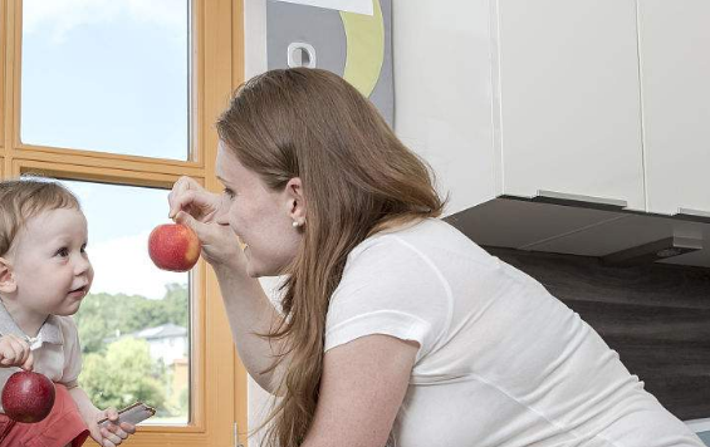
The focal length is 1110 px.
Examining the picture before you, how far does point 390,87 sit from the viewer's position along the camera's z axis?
240cm

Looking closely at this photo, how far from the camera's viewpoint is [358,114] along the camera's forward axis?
1.34 metres

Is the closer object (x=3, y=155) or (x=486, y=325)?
(x=486, y=325)

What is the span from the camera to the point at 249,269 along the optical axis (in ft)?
4.80

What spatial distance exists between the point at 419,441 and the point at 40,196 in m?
0.81

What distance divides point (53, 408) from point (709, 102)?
1482mm

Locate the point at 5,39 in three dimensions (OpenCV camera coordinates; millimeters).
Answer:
(-698, -369, 2196)

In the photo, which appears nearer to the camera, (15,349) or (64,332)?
(15,349)

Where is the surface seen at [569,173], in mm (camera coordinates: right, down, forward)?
(407, -93, 2155)

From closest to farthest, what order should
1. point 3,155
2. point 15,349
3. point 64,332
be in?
1. point 15,349
2. point 64,332
3. point 3,155

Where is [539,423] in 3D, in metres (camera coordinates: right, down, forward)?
(0.19, 0.21, 1.16)

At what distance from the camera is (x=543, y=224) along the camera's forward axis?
231 cm

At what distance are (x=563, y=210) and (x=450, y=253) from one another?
1056 millimetres

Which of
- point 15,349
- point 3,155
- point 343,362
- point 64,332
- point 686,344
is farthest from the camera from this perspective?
point 686,344

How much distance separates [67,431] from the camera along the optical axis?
66.1 inches

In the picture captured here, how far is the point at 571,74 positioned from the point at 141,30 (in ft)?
3.01

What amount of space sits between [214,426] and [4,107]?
0.77 meters

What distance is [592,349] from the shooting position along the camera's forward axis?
1.21 m

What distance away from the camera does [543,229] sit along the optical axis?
236 cm

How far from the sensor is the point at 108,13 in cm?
238

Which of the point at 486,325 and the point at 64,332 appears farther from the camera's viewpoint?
the point at 64,332

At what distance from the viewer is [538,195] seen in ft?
6.89

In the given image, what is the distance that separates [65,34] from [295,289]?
1.22 m
